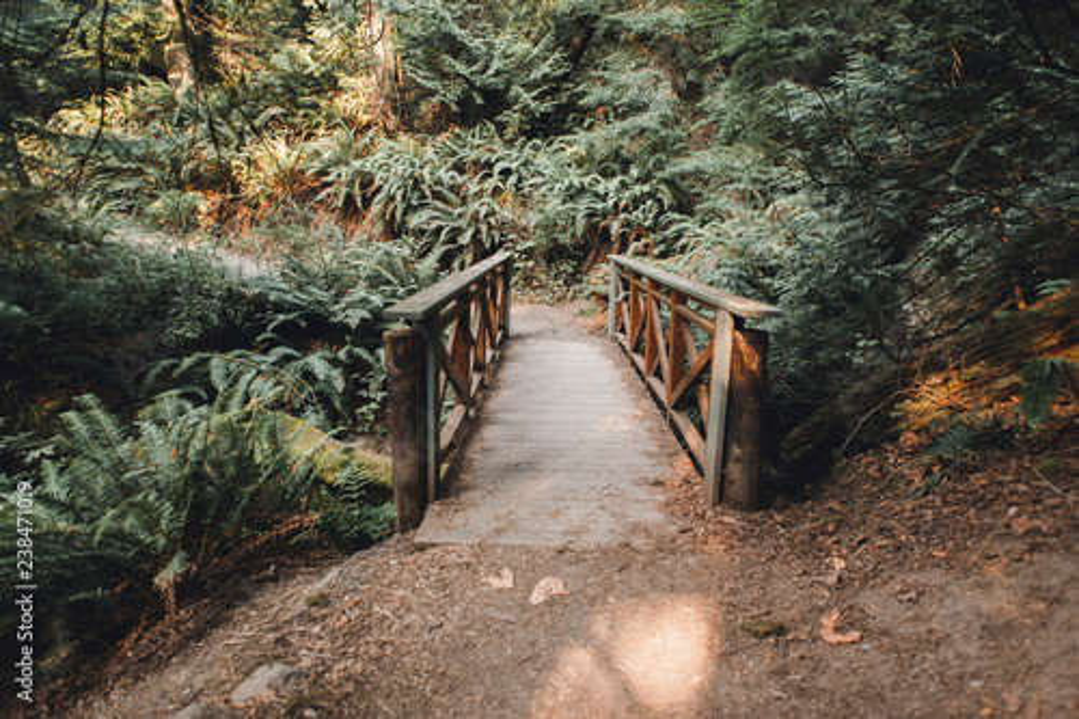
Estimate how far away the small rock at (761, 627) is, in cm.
213.8
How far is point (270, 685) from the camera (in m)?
1.898
